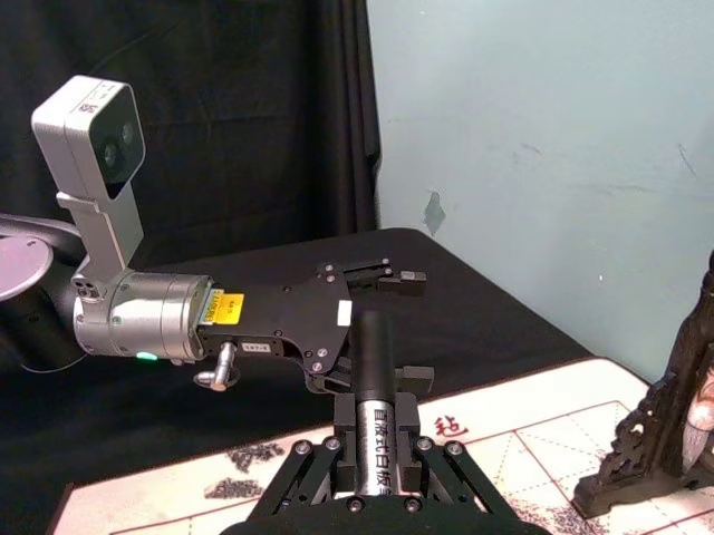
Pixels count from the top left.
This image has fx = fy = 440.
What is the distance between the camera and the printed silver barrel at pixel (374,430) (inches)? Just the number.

6.1

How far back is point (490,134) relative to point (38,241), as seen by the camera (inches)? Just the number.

11.2

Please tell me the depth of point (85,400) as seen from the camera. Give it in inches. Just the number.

16.7

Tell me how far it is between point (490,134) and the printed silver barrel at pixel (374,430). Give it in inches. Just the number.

19.8

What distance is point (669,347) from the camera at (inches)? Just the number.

14.9

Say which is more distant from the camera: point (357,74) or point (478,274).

point (357,74)

